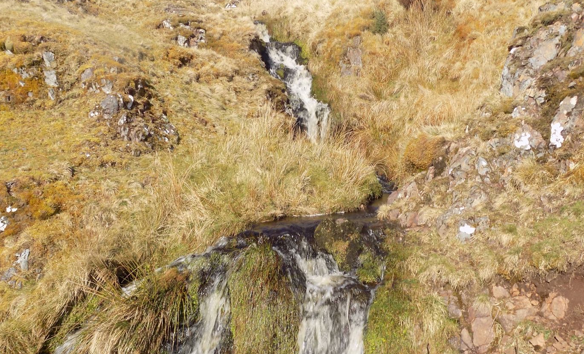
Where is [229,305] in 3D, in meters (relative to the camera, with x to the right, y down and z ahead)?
(-0.96, 1.98, 6.08)

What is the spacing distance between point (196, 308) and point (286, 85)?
39.4ft

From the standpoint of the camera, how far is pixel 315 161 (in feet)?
33.1

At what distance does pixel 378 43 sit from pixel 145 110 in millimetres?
9924

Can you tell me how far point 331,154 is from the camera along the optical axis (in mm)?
10188

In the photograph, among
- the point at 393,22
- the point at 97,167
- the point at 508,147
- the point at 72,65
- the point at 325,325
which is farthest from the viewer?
the point at 393,22

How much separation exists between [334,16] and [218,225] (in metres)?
14.9

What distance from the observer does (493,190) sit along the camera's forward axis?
6.59 m

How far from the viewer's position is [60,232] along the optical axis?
7.73m

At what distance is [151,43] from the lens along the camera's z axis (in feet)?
52.9

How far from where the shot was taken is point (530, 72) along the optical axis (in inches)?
306

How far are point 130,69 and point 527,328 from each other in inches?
504

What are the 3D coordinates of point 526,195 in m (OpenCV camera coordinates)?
(3.65, 0.28, 6.07)

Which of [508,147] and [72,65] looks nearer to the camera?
[508,147]

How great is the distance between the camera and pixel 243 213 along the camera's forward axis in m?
8.18

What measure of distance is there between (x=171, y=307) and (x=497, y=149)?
20.0 feet

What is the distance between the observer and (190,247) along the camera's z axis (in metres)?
7.29

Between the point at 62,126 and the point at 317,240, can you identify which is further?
the point at 62,126

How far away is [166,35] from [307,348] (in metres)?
15.3

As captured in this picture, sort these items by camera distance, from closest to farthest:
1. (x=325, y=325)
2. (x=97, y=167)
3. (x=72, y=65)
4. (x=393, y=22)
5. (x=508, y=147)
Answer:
(x=325, y=325), (x=508, y=147), (x=97, y=167), (x=72, y=65), (x=393, y=22)

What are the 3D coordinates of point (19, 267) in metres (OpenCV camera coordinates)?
(-4.84, 1.61, 7.09)

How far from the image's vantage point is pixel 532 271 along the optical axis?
5.09 m

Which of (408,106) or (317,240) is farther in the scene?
(408,106)
